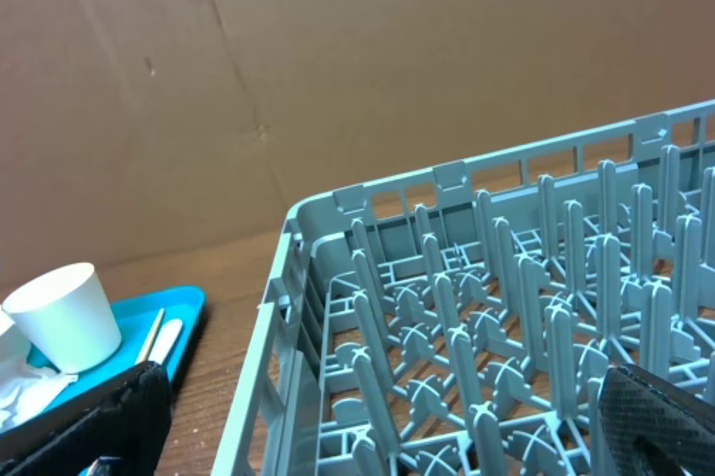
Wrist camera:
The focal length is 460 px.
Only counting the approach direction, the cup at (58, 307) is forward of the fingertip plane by 10.0in.
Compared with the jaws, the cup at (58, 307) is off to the left.
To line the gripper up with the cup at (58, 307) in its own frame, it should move 11.2in left and 6.4in down.
